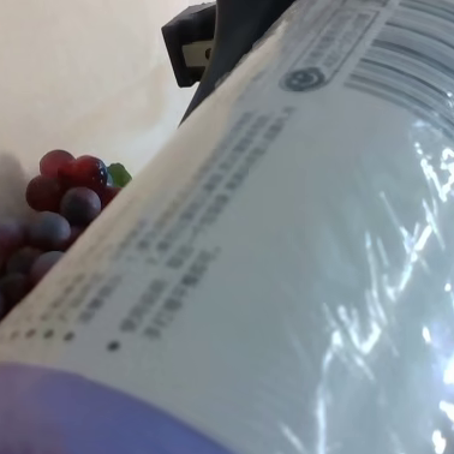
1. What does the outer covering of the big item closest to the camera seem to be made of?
It seems to be shiny, slightly wrinkled clear plastic.
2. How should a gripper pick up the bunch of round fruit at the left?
Close on it slowly and gently so that none of the round pieces are squashed or knocked off.
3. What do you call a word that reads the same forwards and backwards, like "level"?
It is called a palindrome.
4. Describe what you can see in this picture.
A large white package with printed text, a barcode and a purple area fills most of the close-up view, with dark red and purple grapes at the left and a black gripper part at the top against a pale surface.
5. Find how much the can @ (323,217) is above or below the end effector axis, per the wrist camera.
Up: 3.6 centimetres.
